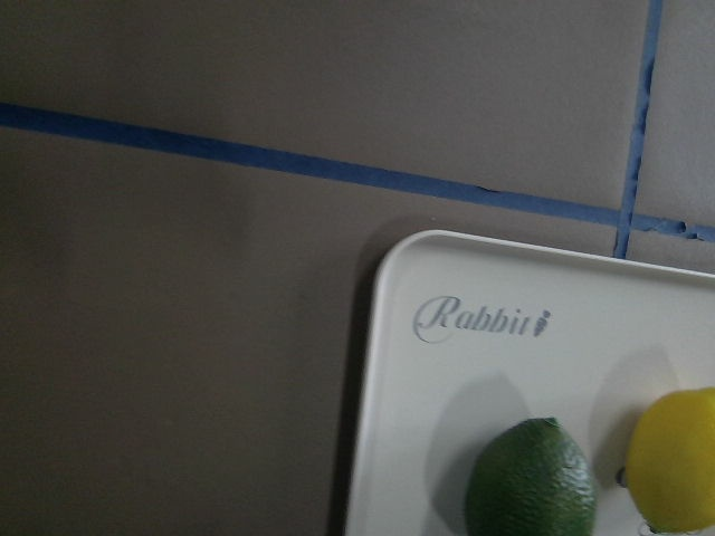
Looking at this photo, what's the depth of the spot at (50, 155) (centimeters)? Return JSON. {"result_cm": 24}
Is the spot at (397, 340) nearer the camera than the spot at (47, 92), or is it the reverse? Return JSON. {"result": "spot at (47, 92)"}
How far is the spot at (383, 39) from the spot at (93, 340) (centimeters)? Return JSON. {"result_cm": 21}
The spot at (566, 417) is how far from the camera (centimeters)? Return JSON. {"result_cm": 33}
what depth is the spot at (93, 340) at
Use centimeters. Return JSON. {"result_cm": 25}
